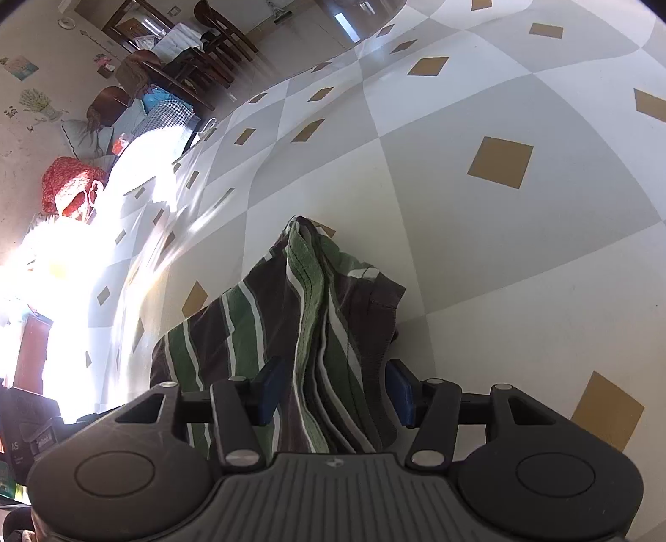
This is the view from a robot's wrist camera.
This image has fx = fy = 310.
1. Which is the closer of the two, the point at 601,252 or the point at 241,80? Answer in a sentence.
Comparing the point at 601,252 and the point at 241,80, the smaller distance from the camera belongs to the point at 601,252.
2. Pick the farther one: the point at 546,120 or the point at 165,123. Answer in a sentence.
As for the point at 546,120 and the point at 165,123, the farther away is the point at 165,123.
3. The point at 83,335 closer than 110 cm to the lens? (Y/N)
Y.
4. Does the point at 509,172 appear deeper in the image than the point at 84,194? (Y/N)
N.
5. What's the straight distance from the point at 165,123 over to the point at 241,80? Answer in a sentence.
Going straight from the point at 165,123 to the point at 241,80 covers 88.5 cm.
